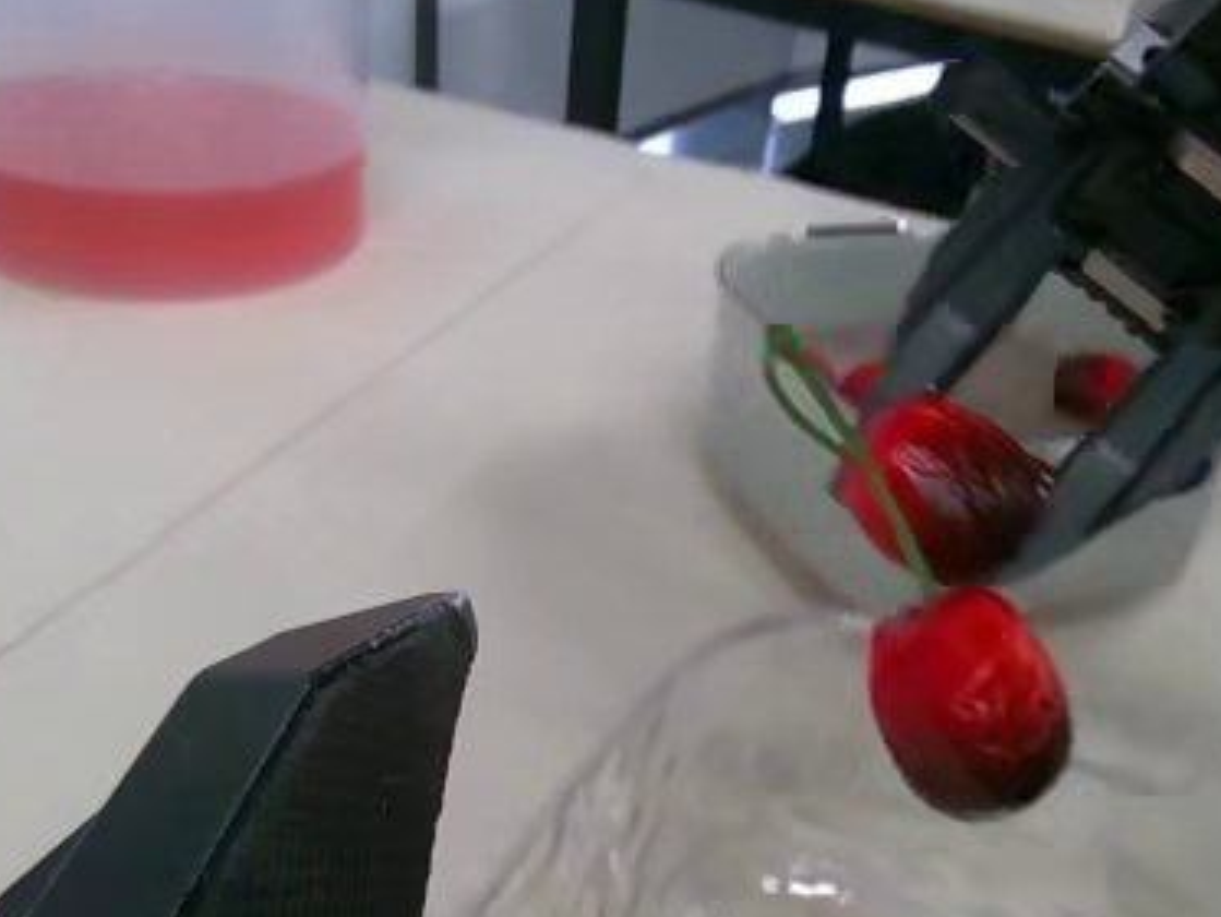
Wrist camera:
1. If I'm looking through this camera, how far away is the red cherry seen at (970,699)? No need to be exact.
15 centimeters
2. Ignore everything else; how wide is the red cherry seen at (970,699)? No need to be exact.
2 centimeters
